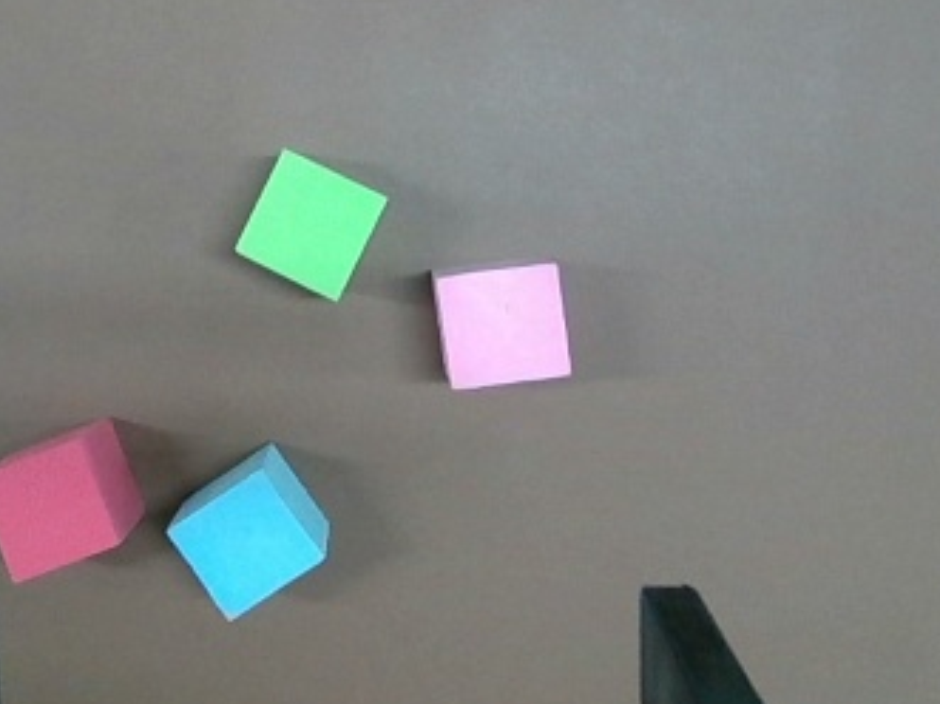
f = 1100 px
> Sorting the green block at (313, 217) and the pink block at (61, 501) by pixel x in descending order, which comes first, the green block at (313, 217) or the pink block at (61, 501)?
(1) the pink block
(2) the green block
2
> Which is nearer the left edge of the frame, the green block at (313, 217) or the pink block at (61, 501)?
(1) the green block
(2) the pink block
2
> In pixel coordinates with the origin at the top-left and y increasing downward, which has the larger y value: the pink block at (61, 501) or the green block at (313, 217)?
(1) the green block
(2) the pink block
2
